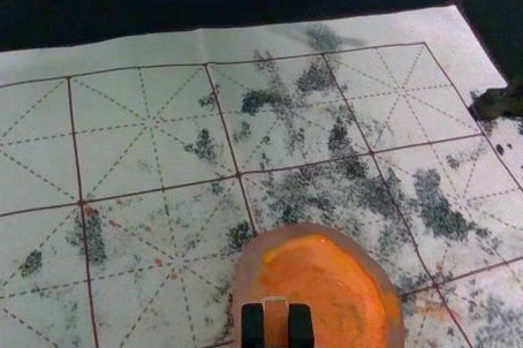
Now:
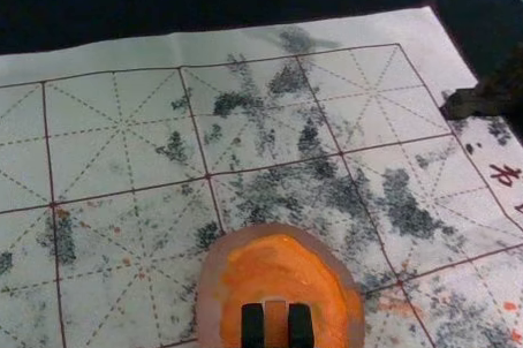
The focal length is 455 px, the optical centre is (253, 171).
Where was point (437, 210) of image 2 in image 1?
[470, 211]
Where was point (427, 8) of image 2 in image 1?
[453, 7]
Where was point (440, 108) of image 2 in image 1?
[469, 108]
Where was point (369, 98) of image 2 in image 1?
[397, 97]
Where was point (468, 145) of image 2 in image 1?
[498, 146]
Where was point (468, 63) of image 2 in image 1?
[495, 63]
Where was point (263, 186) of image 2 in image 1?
[294, 185]
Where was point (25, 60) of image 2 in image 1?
[50, 55]
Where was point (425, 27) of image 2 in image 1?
[452, 26]
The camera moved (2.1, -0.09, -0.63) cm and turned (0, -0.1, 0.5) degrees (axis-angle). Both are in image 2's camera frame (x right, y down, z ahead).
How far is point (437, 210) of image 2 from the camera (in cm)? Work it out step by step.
Match in image 1: (470, 211)
Lens distortion: small
Corrected for the turn = (470, 211) rotated by (0, 0.1, -0.5) degrees = (471, 209)
Disparity in x = 471 - 437 = 34 px
Pixels from centre = 471 - 253 = 218 px
Depth = (focal length · move right - pixels from centre · move ahead) / disparity = (455 · 2.1 - 218 · (-0.63)) / 34 = (955.5 - (-137.34)) / 34 = 1092.84 / 34 = 32.1 cm
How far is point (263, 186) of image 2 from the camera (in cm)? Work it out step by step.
Match in image 1: (294, 185)
Lens distortion: small
Corrected for the turn = (294, 185) rotated by (0, 0.1, -0.5) degrees = (295, 185)
Disparity in x = 295 - 263 = 32 px
Pixels from centre = 295 - 253 = 42 px
Depth = (focal length · move right - pixels from centre · move ahead) / disparity = (455 · 2.1 - 42 · (-0.63)) / 32 = (955.5 - (-26.46)) / 32 = 981.96 / 32 = 30.7 cm
